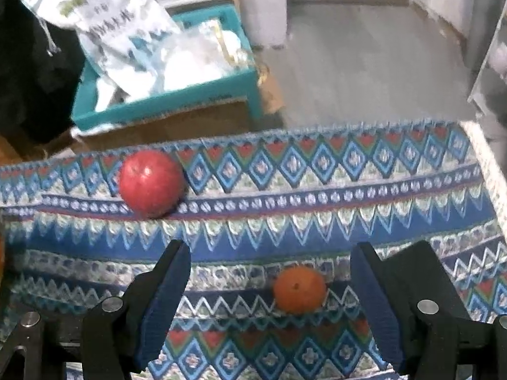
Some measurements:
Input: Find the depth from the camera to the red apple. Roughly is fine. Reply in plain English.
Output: The red apple lies at roughly 0.28 metres from the camera.
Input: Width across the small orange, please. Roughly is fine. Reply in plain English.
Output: A grasp on the small orange requires a jaw opening of about 0.05 metres.
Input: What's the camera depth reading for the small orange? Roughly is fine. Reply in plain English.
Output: Seen from the camera, the small orange lies at a depth of 0.24 metres.
